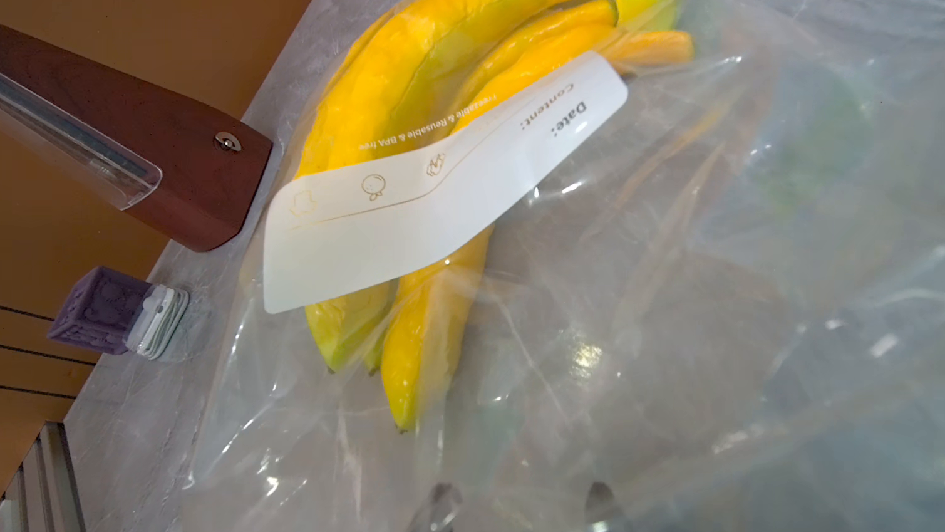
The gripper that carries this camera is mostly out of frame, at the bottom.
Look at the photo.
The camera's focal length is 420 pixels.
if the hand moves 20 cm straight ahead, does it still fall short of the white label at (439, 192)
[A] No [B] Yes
[A]

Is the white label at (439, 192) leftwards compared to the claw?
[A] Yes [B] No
[A]

